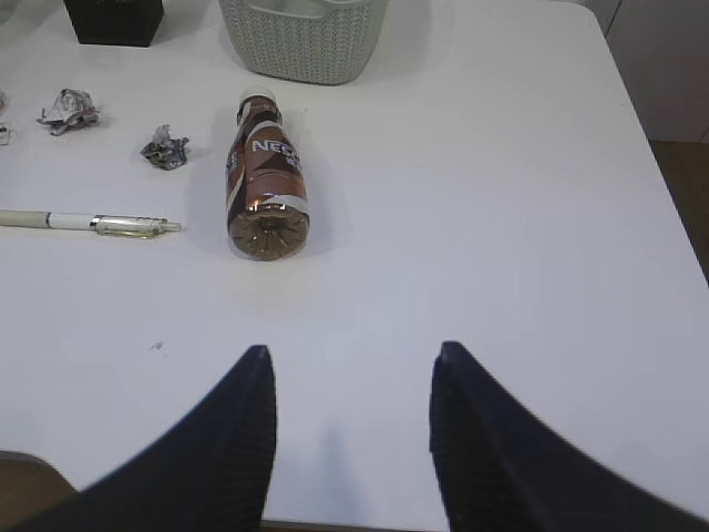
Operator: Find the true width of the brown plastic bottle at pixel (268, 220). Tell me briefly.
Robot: I'd estimate 2.1 in.
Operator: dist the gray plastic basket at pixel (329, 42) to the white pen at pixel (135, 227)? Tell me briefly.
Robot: Best guess: 9.3 in.
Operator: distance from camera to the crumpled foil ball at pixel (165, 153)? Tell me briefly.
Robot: 17.9 in or so.
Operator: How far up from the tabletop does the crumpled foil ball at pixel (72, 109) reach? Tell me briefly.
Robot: It's 1.1 in tall.
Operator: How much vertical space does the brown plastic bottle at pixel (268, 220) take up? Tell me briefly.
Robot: I'd say 2.3 in.
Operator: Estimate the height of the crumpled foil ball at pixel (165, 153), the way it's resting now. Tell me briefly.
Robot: It's 0.6 in tall.
